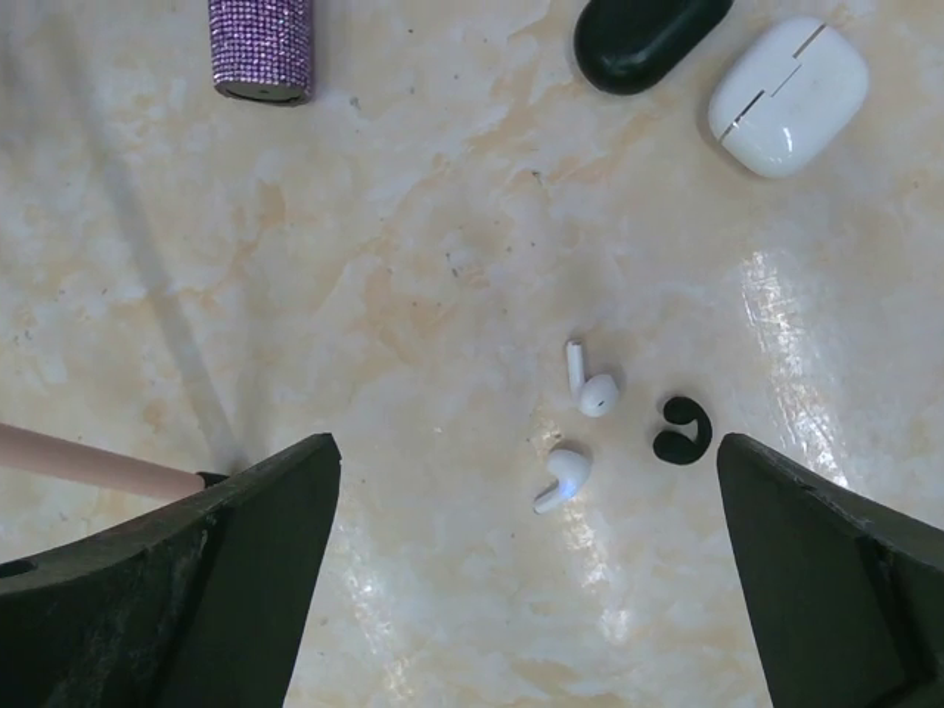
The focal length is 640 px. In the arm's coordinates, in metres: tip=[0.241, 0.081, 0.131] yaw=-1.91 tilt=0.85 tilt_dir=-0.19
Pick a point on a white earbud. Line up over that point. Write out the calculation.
White earbud: at (593, 391)
Where the gripper would land: (576, 401)
Offset right in the image ≈ 0.007 m
Offset up in the image ≈ 0.005 m
Image right, in the arm's axes = (cos(yaw), sin(yaw)) = (cos(-1.91), sin(-1.91)) = (-0.333, -0.943)
Image up, in the arm's axes = (-sin(yaw), cos(yaw)) = (0.943, -0.333)
Move = offset right × image right + offset up × image up = 0.007 × (-0.333, -0.943) + 0.005 × (0.943, -0.333) = (0.002, -0.008) m
Target = tip + move = (0.241, 0.081) + (0.002, -0.008) = (0.243, 0.073) m
Length of the move = √(0.002² + (-0.008)²) = 0.008 m
Lined up before moving (within 0.02 m)? 0.008 < 0.02, so yes
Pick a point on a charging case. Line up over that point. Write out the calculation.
Charging case: at (789, 95)
Where the gripper would land: (576, 401)
Offset right in the image ≈ 0.077 m
Offset up in the image ≈ 0.112 m
Image right, in the arm's axes = (cos(yaw), sin(yaw)) = (cos(-1.91), sin(-1.91)) = (-0.333, -0.943)
Image up, in the arm's axes = (-sin(yaw), cos(yaw)) = (0.943, -0.333)
Move = offset right × image right + offset up × image up = 0.077 × (-0.333, -0.943) + 0.112 × (0.943, -0.333) = (0.080, -0.110) m
Target = tip + move = (0.241, 0.081) + (0.080, -0.110) = (0.321, -0.029) m
Length of the move = √(0.080² + (-0.110)²) = 0.136 m
Lined up before moving (within 0.02 m)? 0.136 ≥ 0.02, so no
